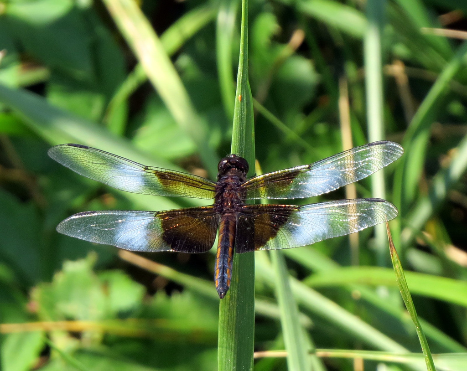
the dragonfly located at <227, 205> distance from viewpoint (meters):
0.143
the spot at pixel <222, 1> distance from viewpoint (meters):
0.185
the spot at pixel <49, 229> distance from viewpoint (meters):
0.177
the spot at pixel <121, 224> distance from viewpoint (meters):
0.138
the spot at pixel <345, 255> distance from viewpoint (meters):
0.180
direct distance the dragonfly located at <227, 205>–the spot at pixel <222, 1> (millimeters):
73
